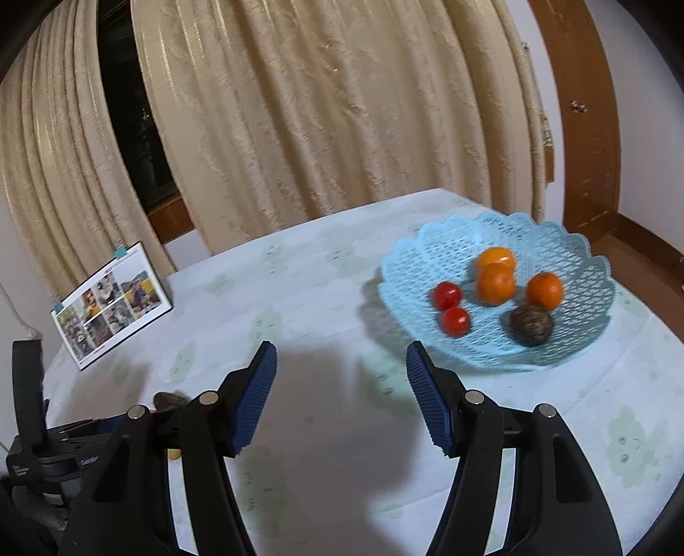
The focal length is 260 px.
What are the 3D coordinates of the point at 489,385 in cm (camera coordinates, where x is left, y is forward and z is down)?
(-11.1, 16.0, 7.7)

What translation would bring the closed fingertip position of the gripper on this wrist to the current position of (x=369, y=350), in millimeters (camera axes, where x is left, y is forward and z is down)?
(-26, 99, 26)

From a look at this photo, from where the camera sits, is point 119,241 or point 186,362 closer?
point 186,362

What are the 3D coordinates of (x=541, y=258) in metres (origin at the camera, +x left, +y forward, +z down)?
(-0.215, 0.218, -0.023)

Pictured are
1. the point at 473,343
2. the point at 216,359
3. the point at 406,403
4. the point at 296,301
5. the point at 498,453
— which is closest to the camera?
the point at 498,453

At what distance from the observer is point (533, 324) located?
0.525ft

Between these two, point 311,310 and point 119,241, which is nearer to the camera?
point 311,310

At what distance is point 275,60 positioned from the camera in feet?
1.43

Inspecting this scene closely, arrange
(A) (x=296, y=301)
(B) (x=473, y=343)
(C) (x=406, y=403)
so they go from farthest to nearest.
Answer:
(A) (x=296, y=301) > (B) (x=473, y=343) > (C) (x=406, y=403)

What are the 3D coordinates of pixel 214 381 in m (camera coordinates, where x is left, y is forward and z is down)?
(0.132, 0.243, 0.107)

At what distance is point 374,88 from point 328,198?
0.37m

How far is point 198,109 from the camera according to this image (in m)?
0.52

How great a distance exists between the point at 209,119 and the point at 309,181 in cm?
33.0

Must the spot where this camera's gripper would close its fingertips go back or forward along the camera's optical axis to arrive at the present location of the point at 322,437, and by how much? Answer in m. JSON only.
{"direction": "forward", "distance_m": 0.038}

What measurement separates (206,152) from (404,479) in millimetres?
775

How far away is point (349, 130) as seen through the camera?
61.0 centimetres

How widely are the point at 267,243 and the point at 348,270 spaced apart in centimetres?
20.9

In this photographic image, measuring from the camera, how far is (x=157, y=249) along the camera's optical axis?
667 millimetres

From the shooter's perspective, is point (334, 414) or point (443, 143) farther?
point (443, 143)

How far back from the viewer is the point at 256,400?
85mm

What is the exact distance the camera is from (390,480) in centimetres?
12.8

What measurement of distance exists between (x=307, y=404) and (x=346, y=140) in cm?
65.6

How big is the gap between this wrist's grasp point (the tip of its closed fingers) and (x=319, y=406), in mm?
90

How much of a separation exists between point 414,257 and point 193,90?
70.6cm

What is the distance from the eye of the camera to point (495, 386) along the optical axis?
0.16 meters

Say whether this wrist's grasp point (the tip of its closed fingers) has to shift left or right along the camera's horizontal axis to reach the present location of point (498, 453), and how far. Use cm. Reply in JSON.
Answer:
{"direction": "right", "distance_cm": 3.9}

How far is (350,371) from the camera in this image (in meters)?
0.21
